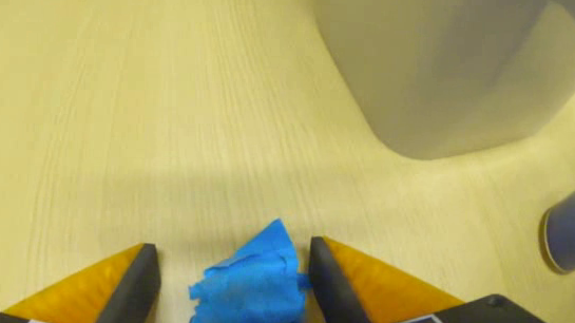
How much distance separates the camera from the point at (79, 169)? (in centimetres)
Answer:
18.3 centimetres
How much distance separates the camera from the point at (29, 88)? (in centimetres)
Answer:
21.2 centimetres
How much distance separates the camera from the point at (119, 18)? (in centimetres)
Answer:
26.8 centimetres
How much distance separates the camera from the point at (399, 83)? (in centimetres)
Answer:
17.6 centimetres
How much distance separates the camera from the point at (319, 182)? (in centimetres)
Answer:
20.0 centimetres
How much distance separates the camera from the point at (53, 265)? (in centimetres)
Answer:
14.7 centimetres
